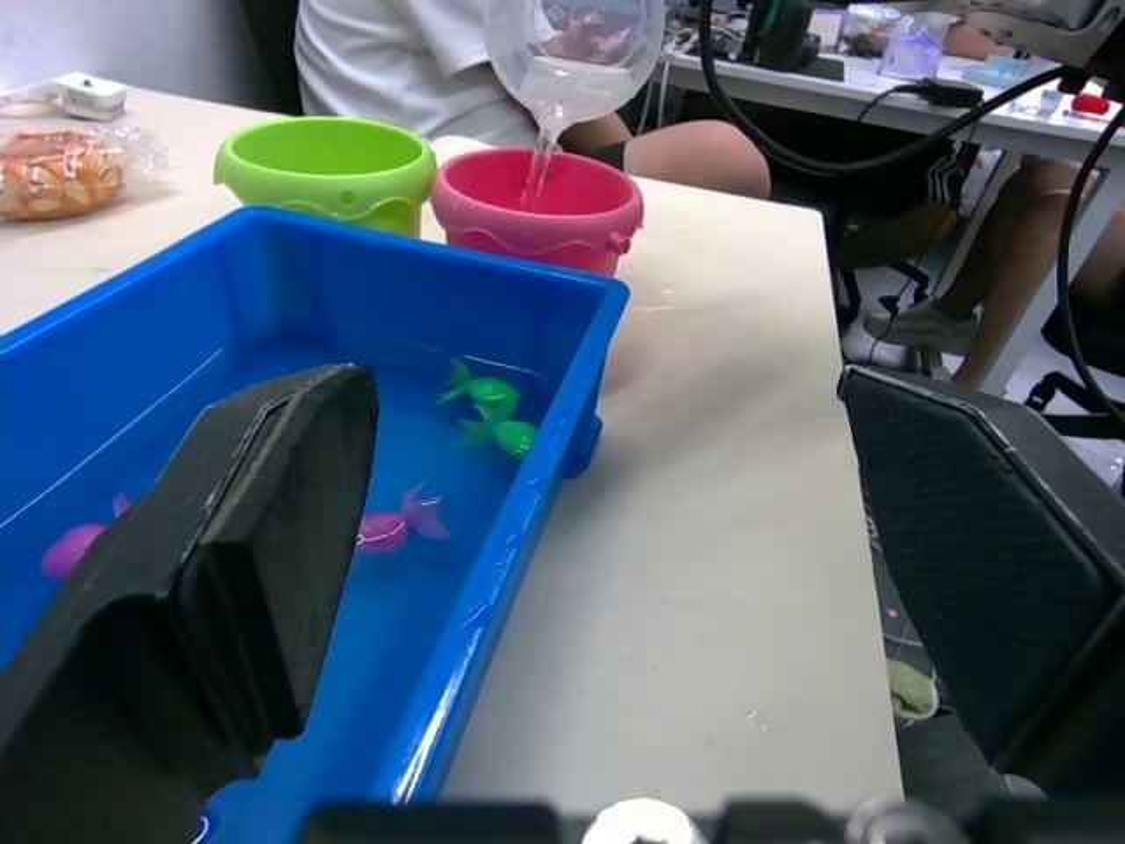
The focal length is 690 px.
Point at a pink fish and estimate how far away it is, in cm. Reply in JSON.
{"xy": [384, 531], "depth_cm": 26.0}
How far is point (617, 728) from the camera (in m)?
0.231
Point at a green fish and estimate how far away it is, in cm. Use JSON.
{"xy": [486, 391], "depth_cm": 32.1}
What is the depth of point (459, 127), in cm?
92.2
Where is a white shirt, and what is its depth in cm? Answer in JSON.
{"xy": [405, 62], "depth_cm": 87.6}
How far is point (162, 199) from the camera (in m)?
0.527
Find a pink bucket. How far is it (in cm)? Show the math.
Position in the image: (545, 236)
Edge pixels: (434, 185), (640, 224)
Size in the image = sqrt((640 - 434)^2 + (224 - 185)^2) = 210 px
Actual size ≈ 10.8 cm
Depth = focal length * actual size / size in the image = 690 * 10.8 / 210 = 35.5 cm
